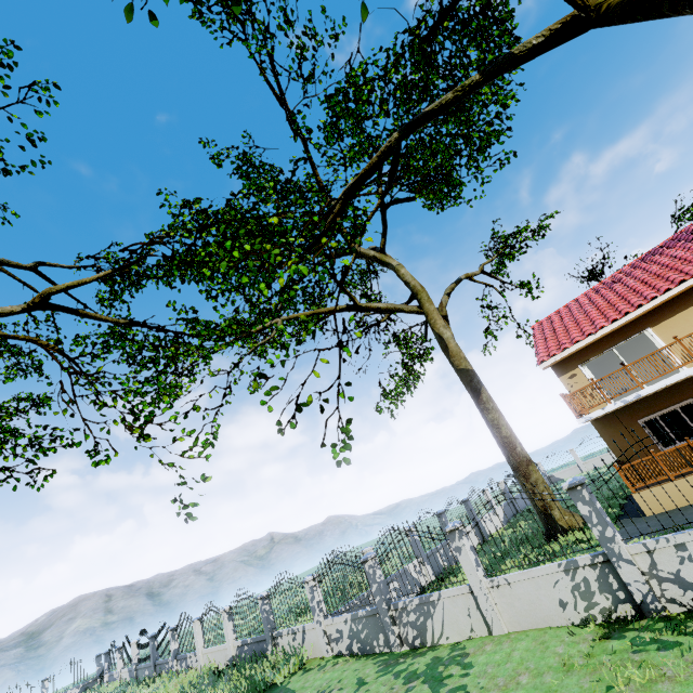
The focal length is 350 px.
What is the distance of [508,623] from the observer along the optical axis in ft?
25.9

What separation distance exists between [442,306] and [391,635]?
50.8 ft

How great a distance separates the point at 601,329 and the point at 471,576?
12.2 metres

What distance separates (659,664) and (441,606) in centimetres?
513

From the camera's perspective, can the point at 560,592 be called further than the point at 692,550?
Yes

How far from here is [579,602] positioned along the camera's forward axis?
23.1 feet

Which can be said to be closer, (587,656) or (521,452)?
(587,656)

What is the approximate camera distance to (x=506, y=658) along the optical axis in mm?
6629

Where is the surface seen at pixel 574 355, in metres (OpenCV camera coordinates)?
(10.67, 0.43, 16.22)

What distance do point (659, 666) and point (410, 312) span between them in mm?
16256

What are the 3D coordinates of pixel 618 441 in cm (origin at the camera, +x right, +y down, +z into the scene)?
(1164, 405, 1480)

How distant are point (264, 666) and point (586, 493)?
38.4ft

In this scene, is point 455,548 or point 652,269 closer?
point 455,548

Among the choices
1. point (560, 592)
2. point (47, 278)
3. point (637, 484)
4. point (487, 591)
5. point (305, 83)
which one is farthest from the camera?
point (305, 83)

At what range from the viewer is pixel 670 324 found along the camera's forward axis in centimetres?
1406

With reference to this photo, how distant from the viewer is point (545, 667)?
585cm

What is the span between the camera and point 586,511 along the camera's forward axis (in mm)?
7023

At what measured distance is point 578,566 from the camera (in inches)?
280

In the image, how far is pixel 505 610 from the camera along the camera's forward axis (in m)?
7.96

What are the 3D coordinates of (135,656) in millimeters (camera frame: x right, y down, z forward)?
(-13448, 19809, 22125)

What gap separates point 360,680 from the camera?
847cm

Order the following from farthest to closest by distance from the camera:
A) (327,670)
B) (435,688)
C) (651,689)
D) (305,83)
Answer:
(305,83), (327,670), (435,688), (651,689)

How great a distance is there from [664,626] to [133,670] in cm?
2924
